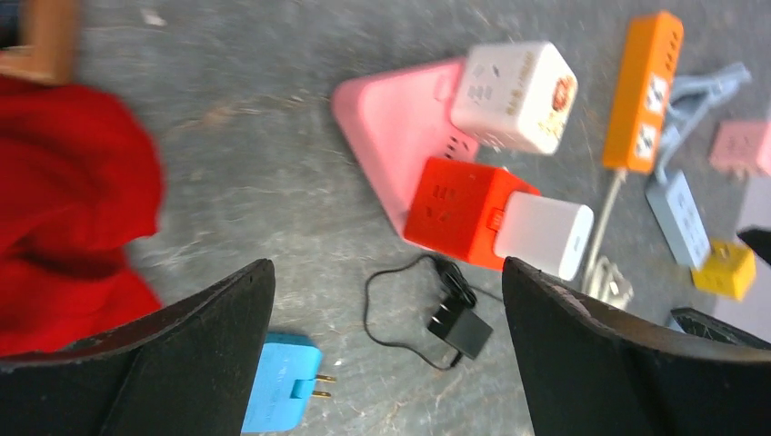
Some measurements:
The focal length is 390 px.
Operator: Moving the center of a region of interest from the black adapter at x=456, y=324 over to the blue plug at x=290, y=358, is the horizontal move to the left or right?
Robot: left
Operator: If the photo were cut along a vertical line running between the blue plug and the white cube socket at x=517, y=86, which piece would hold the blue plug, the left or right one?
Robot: left
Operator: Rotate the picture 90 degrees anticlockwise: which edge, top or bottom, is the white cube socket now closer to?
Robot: top
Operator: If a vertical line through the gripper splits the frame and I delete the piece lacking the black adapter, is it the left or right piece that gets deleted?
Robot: left
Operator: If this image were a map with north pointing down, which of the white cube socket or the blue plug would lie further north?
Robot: the blue plug
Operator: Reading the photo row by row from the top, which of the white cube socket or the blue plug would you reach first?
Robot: the white cube socket
